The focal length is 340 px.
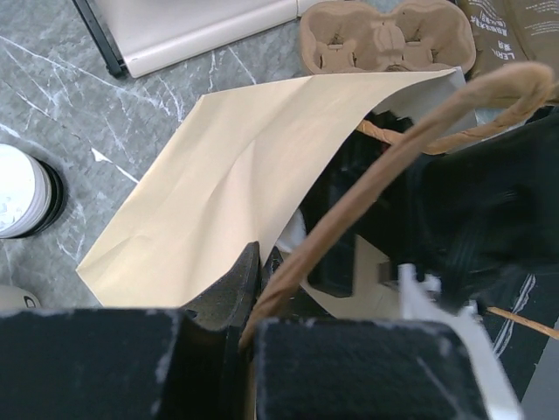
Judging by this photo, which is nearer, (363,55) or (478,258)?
(478,258)

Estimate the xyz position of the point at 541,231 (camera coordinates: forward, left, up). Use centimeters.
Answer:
(11.8, -9.2, -0.7)

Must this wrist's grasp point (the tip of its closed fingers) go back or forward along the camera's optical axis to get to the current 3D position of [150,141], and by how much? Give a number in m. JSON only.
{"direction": "forward", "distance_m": 0.266}

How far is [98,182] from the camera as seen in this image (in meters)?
0.40

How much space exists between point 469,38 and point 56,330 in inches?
20.34

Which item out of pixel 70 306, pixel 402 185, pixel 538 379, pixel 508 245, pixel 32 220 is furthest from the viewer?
pixel 538 379

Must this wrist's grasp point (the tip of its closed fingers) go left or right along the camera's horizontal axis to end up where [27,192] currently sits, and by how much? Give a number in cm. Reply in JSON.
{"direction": "left", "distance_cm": 24.5}

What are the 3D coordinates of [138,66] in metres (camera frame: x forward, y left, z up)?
(0.403, 0.166, 0.173)

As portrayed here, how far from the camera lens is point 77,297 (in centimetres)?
37.4

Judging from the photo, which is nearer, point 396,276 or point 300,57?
point 396,276

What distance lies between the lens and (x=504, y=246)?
130 millimetres

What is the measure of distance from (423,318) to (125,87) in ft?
1.41

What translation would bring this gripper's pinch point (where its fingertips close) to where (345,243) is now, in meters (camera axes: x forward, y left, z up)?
(0.001, -0.035, 0.004)

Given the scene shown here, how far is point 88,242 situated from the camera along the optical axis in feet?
1.27

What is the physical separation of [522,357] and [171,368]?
1.655ft

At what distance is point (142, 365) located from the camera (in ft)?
0.10

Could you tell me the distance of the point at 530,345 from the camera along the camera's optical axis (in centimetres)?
40.8

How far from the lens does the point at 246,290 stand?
3.64 inches

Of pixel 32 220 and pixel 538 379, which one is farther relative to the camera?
pixel 538 379

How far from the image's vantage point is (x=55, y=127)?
407mm

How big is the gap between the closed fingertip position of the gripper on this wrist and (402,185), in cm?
6.9

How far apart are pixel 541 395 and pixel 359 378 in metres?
0.52

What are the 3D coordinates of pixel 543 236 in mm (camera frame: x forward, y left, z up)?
(119, -93, -9)

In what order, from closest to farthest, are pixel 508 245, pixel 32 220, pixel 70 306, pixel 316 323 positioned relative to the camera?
1. pixel 316 323
2. pixel 508 245
3. pixel 32 220
4. pixel 70 306

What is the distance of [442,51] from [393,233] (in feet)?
1.30

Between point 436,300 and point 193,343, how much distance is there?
0.428 feet

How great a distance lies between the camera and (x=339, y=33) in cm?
43.1
